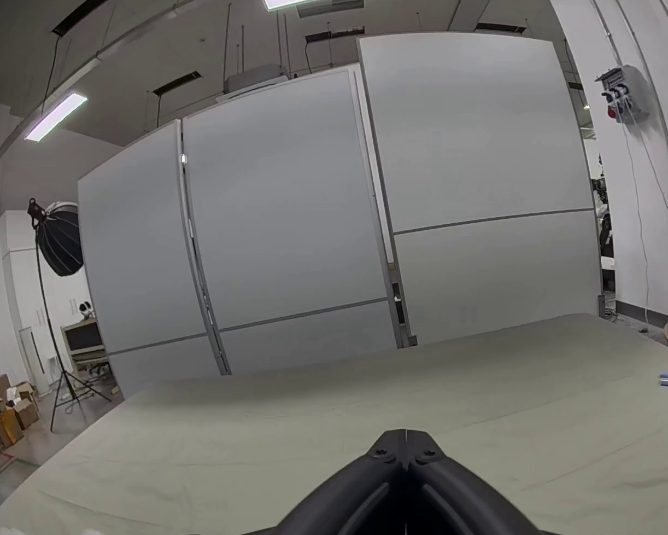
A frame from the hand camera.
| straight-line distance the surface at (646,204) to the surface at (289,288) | 236 cm |
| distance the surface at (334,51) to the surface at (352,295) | 699 cm |
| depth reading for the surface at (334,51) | 624 cm |
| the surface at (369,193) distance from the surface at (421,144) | 36 cm |
